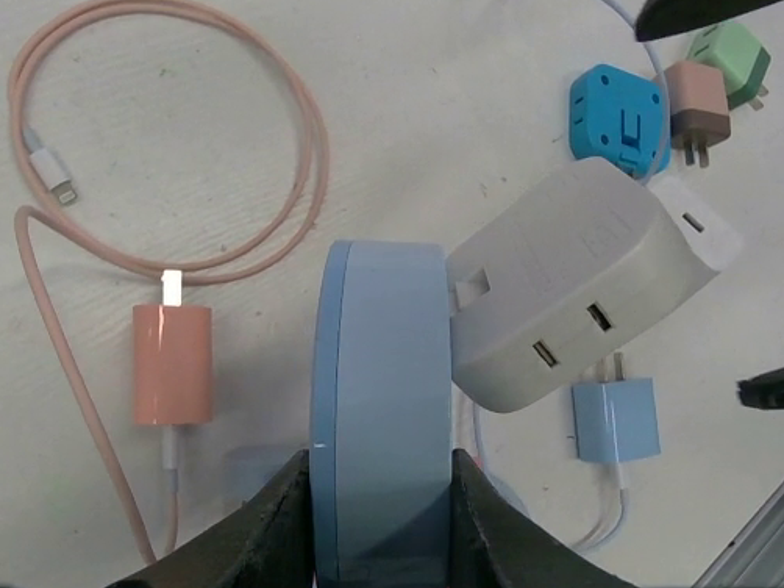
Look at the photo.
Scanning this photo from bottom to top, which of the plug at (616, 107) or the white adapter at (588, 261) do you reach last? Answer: The plug
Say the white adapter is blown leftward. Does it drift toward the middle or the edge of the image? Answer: The middle
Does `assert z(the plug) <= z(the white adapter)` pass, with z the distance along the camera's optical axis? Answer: No
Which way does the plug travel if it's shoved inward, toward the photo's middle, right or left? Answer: Left
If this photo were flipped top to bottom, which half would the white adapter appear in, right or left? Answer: Right
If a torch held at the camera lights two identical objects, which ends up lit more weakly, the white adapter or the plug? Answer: The plug
